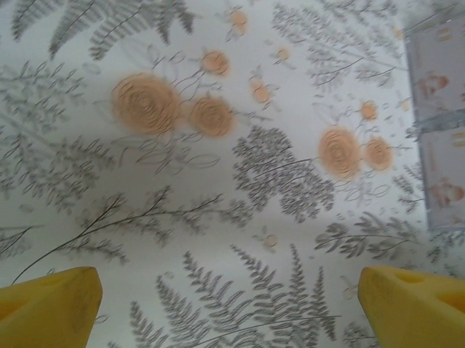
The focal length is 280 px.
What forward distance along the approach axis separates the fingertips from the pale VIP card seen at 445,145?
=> Roughly 16.5 centimetres ahead of the tips.
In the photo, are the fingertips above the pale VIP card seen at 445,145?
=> No.
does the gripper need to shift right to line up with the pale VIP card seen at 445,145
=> yes
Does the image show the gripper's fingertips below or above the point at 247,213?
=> In the image, the gripper's fingertips are below the point at 247,213.
